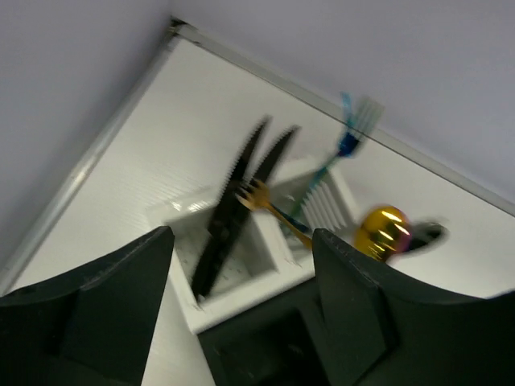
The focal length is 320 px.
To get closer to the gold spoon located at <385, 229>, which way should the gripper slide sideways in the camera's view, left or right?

right

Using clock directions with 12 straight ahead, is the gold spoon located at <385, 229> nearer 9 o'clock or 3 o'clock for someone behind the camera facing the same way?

3 o'clock

